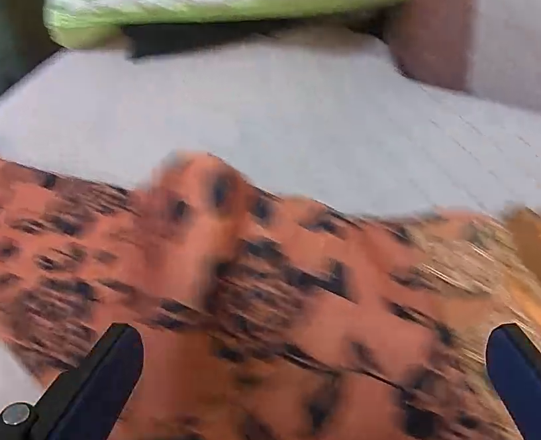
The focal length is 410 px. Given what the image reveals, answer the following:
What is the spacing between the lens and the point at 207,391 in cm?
18.0

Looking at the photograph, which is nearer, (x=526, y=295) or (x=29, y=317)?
(x=526, y=295)

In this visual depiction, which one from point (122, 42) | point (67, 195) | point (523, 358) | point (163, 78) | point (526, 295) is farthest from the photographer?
point (122, 42)

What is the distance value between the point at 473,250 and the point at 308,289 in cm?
10.3

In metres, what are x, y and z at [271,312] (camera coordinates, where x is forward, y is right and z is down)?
(0.210, 0.000, 0.048)

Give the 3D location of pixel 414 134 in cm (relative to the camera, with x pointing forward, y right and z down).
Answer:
(35.3, 13.2, -7.9)

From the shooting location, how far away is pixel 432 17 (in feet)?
1.32

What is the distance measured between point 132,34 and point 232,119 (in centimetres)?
24.8

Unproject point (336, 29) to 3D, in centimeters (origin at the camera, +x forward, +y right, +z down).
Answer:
(49.3, 8.3, -25.2)

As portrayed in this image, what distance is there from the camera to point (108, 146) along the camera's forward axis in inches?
14.69

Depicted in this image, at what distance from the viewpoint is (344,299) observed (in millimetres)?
210

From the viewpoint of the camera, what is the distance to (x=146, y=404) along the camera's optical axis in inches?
6.89

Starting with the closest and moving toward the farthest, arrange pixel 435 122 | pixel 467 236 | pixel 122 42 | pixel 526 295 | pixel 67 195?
pixel 526 295
pixel 467 236
pixel 67 195
pixel 435 122
pixel 122 42

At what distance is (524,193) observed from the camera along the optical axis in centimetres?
28.5

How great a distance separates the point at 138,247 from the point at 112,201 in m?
0.07

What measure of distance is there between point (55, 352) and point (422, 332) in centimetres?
21.0

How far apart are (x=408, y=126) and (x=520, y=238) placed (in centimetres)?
17.3

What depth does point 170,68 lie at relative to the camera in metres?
0.46

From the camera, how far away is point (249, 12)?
411 mm

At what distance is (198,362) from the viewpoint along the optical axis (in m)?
0.19

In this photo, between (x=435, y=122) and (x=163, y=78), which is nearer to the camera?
(x=435, y=122)

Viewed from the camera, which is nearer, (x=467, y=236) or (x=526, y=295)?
(x=526, y=295)

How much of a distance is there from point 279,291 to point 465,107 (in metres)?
0.31
